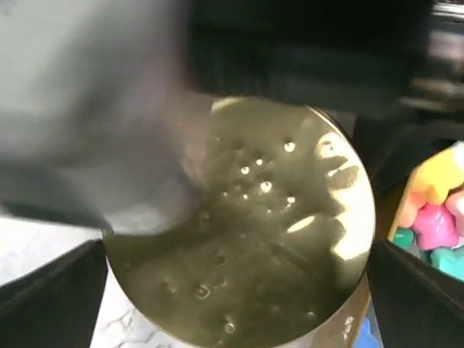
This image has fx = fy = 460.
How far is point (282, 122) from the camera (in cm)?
13.0
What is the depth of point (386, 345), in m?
0.129
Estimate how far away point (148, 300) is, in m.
0.138
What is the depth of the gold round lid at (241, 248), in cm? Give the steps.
Actual size: about 7.9 cm
Endpoints: (171, 334), (339, 130)
Apparent size = sqrt((339 - 171)^2 + (334 - 130)^2) = 264 px
Depth = focal length * actual size / apparent size = 460 * 7.9 / 264 = 13.8 cm
